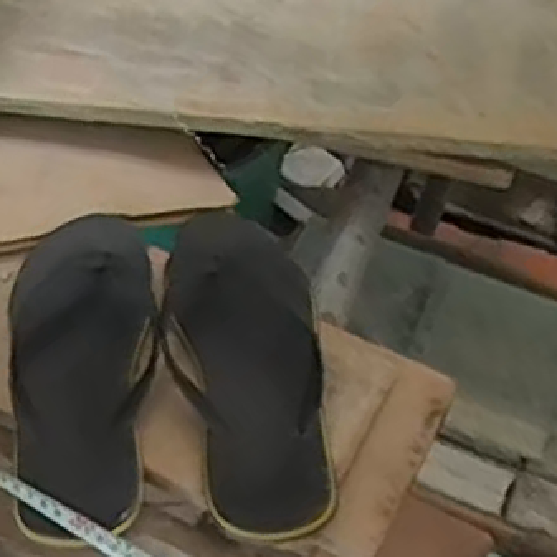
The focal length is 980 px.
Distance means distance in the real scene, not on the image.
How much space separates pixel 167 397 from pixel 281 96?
28.7 centimetres

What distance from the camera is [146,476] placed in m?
0.638

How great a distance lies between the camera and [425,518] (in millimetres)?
1139

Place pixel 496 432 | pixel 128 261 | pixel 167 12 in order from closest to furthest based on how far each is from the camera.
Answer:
pixel 128 261 → pixel 167 12 → pixel 496 432

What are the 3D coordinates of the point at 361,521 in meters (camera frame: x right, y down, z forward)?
(0.054, 0.161, 0.652)

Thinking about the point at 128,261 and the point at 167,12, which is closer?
the point at 128,261

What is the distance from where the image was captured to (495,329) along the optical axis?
4.129 ft

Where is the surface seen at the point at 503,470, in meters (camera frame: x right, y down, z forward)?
(0.274, 0.235, 1.224)

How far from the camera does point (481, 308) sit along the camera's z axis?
1.275 m

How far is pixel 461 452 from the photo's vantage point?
1.228 meters

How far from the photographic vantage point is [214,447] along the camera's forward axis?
637 millimetres

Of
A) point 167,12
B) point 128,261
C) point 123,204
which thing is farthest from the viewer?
point 167,12

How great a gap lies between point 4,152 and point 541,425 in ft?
2.344

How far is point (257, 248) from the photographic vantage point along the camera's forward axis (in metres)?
0.699

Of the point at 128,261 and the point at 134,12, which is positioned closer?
the point at 128,261

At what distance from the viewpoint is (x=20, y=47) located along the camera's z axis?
0.859m

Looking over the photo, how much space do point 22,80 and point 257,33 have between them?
21.0cm

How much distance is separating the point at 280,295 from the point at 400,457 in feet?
0.464

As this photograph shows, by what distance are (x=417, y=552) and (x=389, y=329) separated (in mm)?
282

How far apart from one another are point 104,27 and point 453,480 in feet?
2.286

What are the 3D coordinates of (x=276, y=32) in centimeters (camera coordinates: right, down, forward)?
(-0.2, -21.6, 85.8)

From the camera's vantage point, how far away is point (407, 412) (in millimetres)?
709
